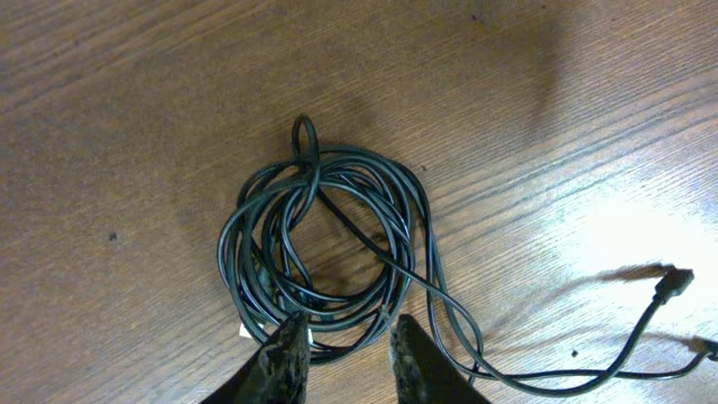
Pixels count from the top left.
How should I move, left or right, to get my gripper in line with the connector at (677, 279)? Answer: right
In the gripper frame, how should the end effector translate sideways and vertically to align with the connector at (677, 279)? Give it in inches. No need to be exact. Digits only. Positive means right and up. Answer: (8, -3)
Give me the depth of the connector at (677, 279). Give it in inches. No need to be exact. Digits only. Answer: 9
